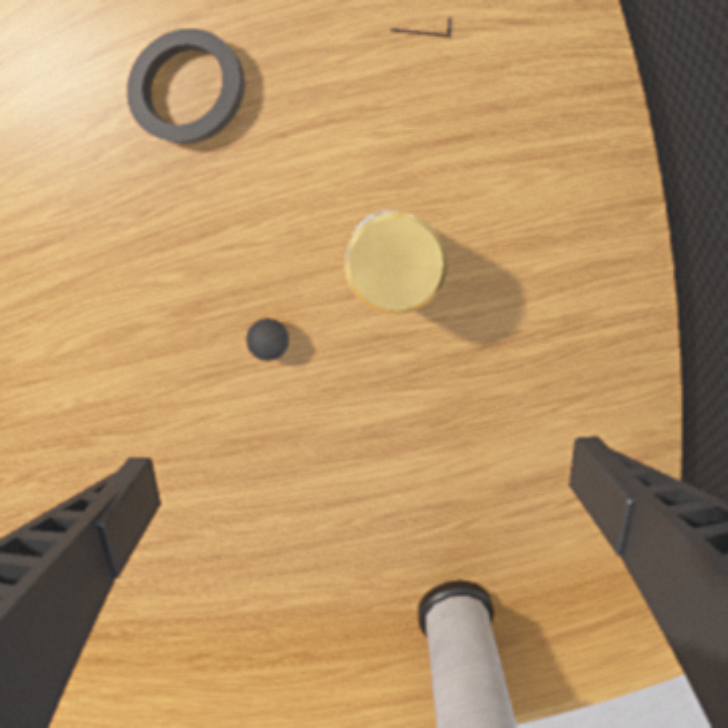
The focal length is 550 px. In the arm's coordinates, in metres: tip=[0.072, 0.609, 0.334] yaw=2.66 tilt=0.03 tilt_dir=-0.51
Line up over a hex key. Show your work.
Hex key: at (427, 33)
Where the gripper would land: (366, 291)
Error right in the image ≈ 0.067 m
Error up in the image ≈ 0.220 m
Image right, in the arm's axes = (cos(yaw), sin(yaw)) = (cos(2.66), sin(2.66)) = (-0.886, 0.463)
Image up, in the arm's axes = (-sin(yaw), cos(yaw)) = (-0.463, -0.886)
Move = error right × image right + error up × image up = 0.067 × (-0.886, 0.463) + 0.220 × (-0.463, -0.886) = (-0.161, -0.164) m
Target = tip + move = (0.072, 0.609) + (-0.161, -0.164) = (-0.089, 0.445) m
Distance to move = √((-0.161)² + (-0.164)²) = 0.230 m
Lined up before moving (within 0.02 m)? 0.230 ≥ 0.02, so no
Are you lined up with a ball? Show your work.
Ball: at (267, 338)
Where the gripper would land: (366, 291)
Error right in the image ≈ -0.087 m
Error up in the image ≈ -0.049 m
Image right, in the arm's axes = (cos(yaw), sin(yaw)) = (cos(2.66), sin(2.66)) = (-0.886, 0.463)
Image up, in the arm's axes = (-sin(yaw), cos(yaw)) = (-0.463, -0.886)
Move = error right × image right + error up × image up = -0.087 × (-0.886, 0.463) + (-0.049) × (-0.463, -0.886) = (0.100, 0.003) m
Target = tip + move = (0.072, 0.609) + (0.100, 0.003) = (0.172, 0.612) m
Distance to move = √(0.100² + 0.003²) = 0.100 m
Lined up (within 0.02 m)? 0.100 ≥ 0.02, so no
